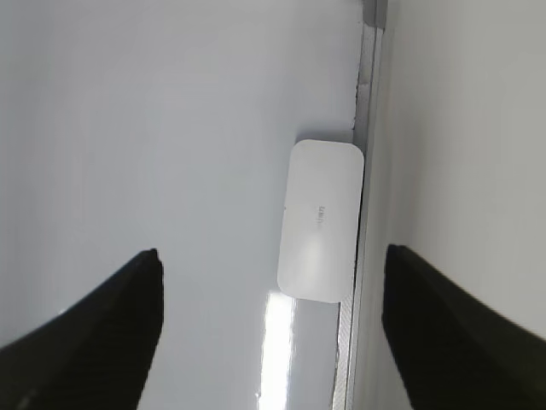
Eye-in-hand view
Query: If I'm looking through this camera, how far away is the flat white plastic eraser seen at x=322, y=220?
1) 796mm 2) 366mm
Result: 2) 366mm
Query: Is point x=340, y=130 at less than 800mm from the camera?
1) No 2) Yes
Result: 2) Yes
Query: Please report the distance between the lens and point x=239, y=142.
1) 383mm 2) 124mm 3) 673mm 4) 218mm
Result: 1) 383mm
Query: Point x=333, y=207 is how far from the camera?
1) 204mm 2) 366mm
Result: 2) 366mm
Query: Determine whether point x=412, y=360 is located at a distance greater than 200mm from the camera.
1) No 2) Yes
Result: 1) No
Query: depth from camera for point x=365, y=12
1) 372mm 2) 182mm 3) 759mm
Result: 1) 372mm
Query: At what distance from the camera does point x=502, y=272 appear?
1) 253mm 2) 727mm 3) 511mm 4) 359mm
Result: 4) 359mm
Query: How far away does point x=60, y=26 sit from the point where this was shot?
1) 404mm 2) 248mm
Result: 1) 404mm
